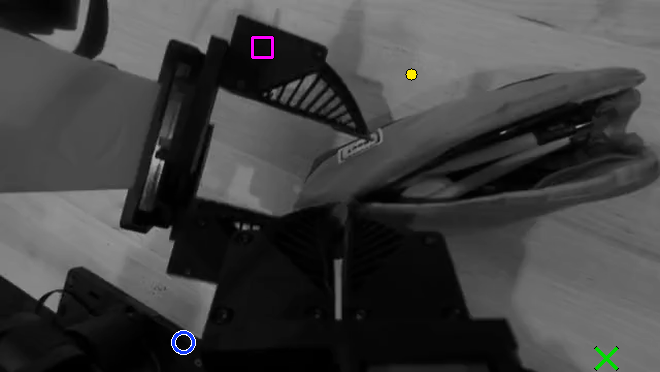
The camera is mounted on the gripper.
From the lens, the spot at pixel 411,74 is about 0.317 metres away.
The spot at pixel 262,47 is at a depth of 0.208 metres.
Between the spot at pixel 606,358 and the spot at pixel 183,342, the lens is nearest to the spot at pixel 606,358.
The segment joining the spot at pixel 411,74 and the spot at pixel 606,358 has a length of 0.262 metres.
